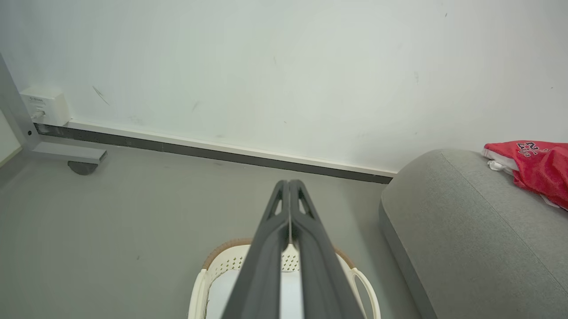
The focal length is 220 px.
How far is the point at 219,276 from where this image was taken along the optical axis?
0.436m

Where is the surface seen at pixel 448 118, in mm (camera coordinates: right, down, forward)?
(592, -180, 760)

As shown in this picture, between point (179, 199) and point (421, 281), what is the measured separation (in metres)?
0.668

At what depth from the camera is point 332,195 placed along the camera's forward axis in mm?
821

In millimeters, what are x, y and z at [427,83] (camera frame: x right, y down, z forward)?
(453, -269, 670)

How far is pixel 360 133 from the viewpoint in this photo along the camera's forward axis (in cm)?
77.6

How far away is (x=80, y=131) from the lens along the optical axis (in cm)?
66.7

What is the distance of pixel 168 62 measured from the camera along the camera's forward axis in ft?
1.902

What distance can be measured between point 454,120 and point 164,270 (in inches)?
40.05

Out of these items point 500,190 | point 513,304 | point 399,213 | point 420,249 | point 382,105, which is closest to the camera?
point 513,304

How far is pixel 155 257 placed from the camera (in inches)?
19.61

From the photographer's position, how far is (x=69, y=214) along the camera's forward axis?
0.515 metres

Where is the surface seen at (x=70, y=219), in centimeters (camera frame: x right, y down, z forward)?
(-52.1, 12.4, 50.8)

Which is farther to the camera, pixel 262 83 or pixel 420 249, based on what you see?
pixel 262 83

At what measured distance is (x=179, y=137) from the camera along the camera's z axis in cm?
72.8

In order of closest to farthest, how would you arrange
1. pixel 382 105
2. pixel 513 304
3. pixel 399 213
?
1. pixel 513 304
2. pixel 399 213
3. pixel 382 105

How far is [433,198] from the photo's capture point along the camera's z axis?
1.661 feet

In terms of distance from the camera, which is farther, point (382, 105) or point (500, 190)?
point (382, 105)

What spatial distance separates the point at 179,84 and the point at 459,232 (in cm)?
78.6

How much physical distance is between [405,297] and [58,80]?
1145 mm

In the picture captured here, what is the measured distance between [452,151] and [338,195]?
0.387 meters

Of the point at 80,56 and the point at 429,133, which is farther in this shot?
the point at 429,133

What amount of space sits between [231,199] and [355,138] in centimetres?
48.4
